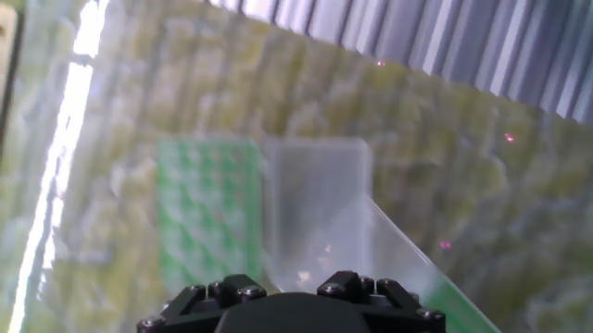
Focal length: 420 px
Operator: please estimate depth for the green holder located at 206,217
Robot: 47.5 cm.
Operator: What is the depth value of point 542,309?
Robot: 48.0 cm.
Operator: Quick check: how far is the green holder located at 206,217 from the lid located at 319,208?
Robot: 13.1 cm.
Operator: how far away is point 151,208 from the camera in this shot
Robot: 47.8 cm.
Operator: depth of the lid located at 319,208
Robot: 44.6 cm.
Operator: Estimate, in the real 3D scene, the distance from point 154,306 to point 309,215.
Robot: 21.4 cm.
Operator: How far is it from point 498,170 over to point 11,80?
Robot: 54.9 cm.
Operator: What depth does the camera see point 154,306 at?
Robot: 48.8 cm.
